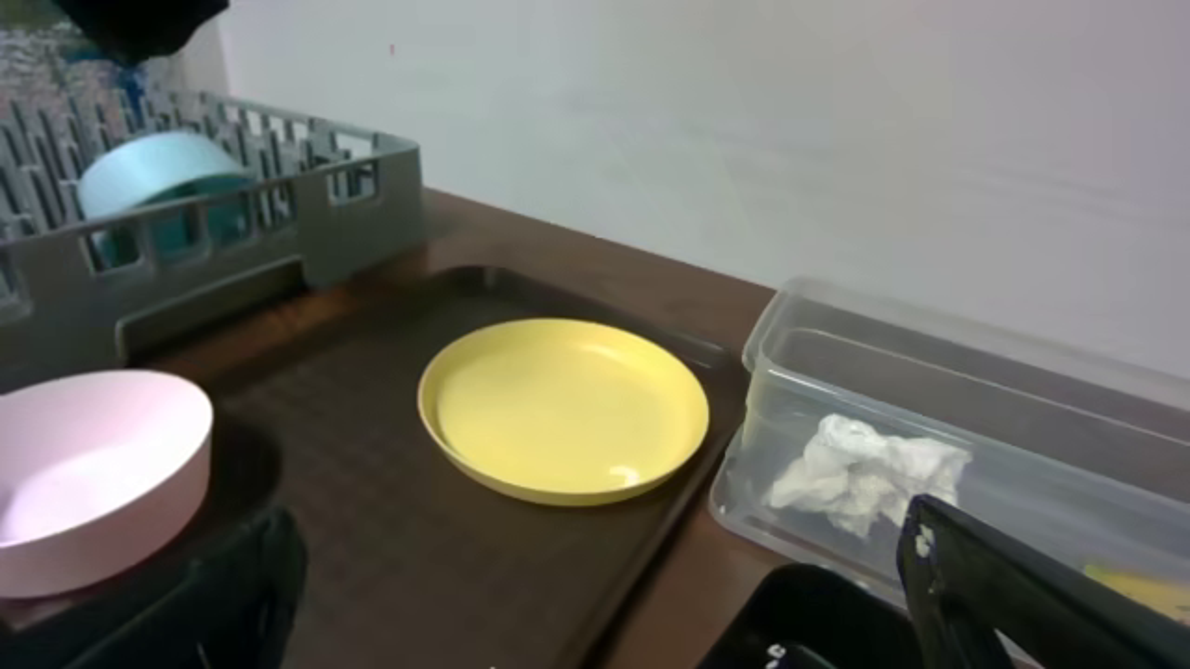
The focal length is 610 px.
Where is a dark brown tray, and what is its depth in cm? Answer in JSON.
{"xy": [476, 578], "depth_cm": 28.5}
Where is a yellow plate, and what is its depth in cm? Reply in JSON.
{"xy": [564, 409], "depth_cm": 39.9}
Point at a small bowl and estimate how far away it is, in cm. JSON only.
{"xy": [105, 433], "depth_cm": 31.7}
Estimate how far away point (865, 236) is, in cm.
54.7
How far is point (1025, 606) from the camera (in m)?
0.07
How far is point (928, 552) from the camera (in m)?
0.09
